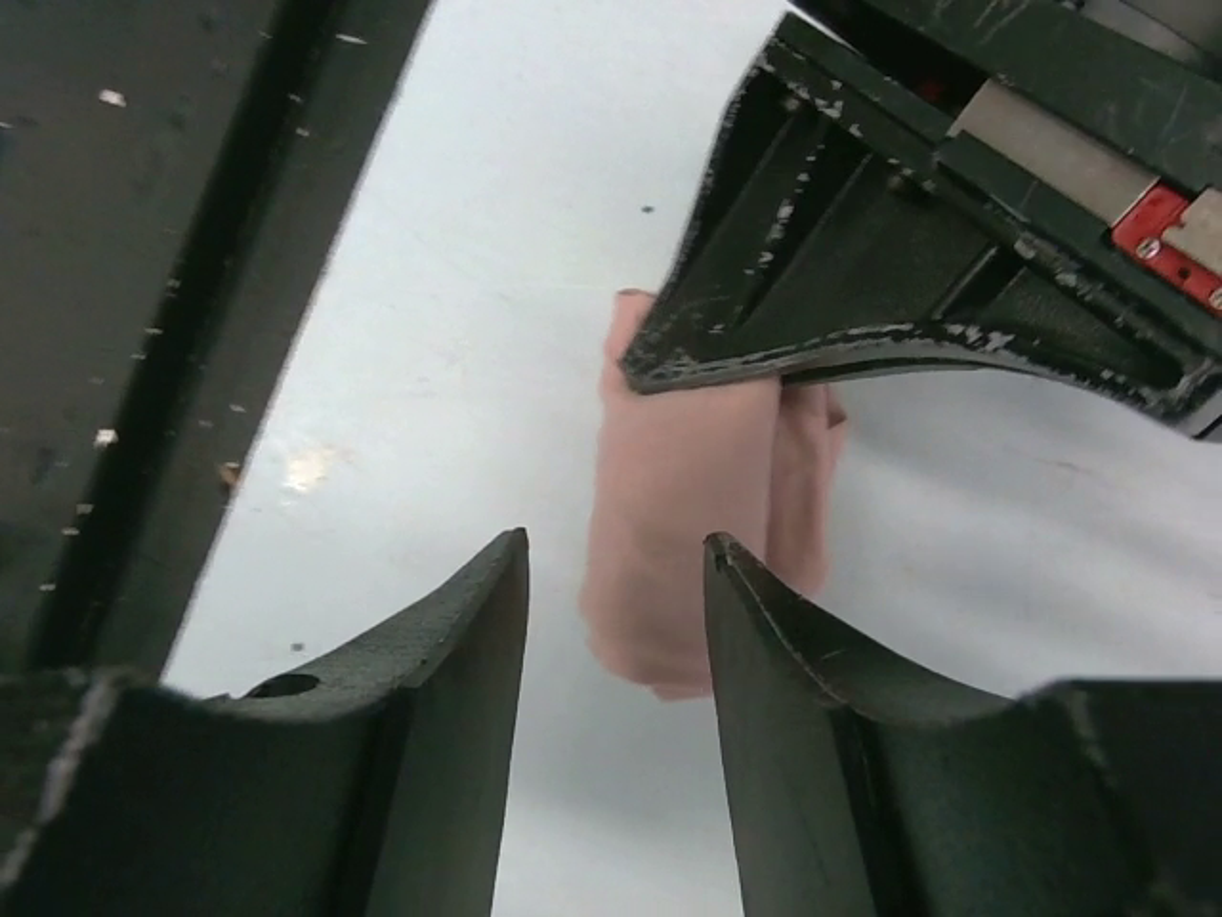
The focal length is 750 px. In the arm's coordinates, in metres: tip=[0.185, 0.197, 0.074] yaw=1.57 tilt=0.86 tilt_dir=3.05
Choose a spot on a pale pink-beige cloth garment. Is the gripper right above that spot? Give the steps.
Pale pink-beige cloth garment: pixel (736, 459)
Spot straight below the gripper: (601, 528)
Error right in the picture ≈ 0.031 m
Error up in the picture ≈ 0.016 m
Picture right, in the arm's axes = (cos(yaw), sin(yaw)) = (cos(1.57), sin(1.57)) = (0.001, 1.000)
Picture up, in the arm's axes = (-sin(yaw), cos(yaw)) = (-1.000, 0.001)
Move = error right × picture right + error up × picture up = 0.031 × (0.001, 1.000) + 0.016 × (-1.000, 0.001) = (-0.016, 0.031) m
Goal = tip + move = (0.185, 0.197) + (-0.016, 0.031) = (0.169, 0.228) m
Distance to move = √((-0.016)² + 0.031²) = 0.035 m
Lined up (within 0.02 m)? 0.035 ≥ 0.02, so no
